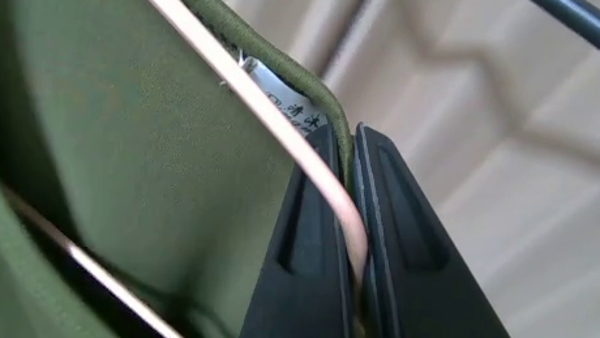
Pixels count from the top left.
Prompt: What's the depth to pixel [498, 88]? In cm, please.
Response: ~49.9 centimetres

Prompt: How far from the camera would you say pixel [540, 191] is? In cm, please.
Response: ~52.8 centimetres

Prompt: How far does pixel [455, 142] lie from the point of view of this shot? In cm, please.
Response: ~57.1 centimetres

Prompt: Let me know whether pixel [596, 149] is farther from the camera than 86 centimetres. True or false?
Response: false

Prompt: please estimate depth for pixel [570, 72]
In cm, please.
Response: ~43.8 centimetres

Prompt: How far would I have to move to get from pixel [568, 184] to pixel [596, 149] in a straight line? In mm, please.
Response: ~55 millimetres

